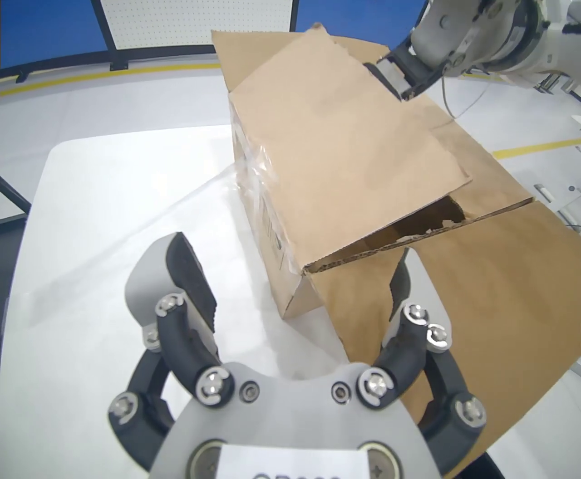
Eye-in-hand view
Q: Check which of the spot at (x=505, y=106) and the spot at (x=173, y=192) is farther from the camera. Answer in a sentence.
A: The spot at (x=505, y=106) sits farther back.
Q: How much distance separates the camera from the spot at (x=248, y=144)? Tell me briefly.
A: Roughly 20.7 centimetres from the viewpoint.
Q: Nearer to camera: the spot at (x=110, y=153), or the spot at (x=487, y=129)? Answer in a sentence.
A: That's the spot at (x=110, y=153).
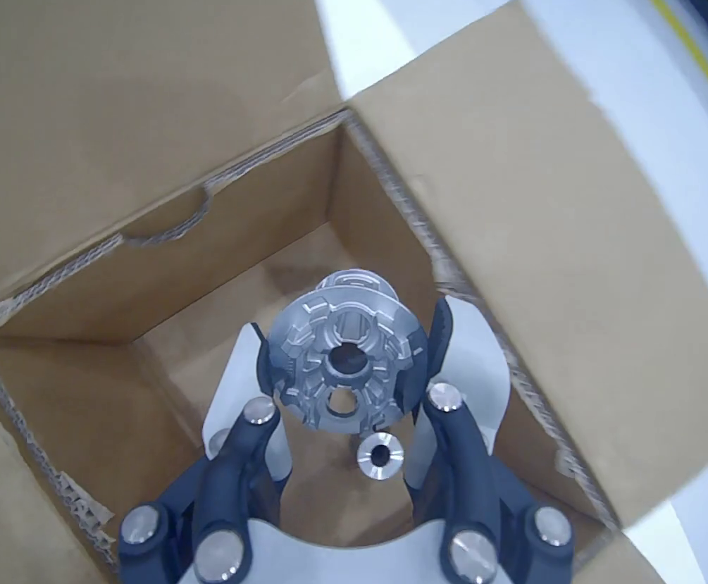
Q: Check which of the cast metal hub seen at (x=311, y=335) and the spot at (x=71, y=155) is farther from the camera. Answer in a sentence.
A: The spot at (x=71, y=155) sits farther back.
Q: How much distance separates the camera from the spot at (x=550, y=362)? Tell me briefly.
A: Roughly 18.8 centimetres from the viewpoint.
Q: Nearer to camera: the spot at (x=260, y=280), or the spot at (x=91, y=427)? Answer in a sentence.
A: That's the spot at (x=91, y=427).
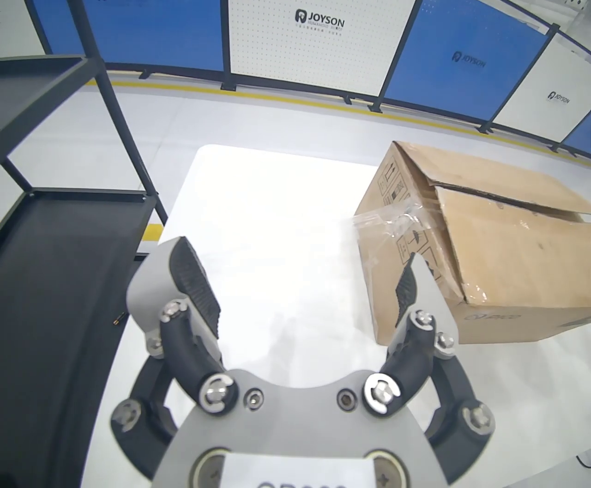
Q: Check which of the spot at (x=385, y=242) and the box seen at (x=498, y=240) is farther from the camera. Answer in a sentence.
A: The spot at (x=385, y=242) sits farther back.
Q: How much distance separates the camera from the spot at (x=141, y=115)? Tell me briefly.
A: Roughly 157.3 centimetres from the viewpoint.
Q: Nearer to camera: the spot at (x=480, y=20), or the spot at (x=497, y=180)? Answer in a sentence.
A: That's the spot at (x=497, y=180).
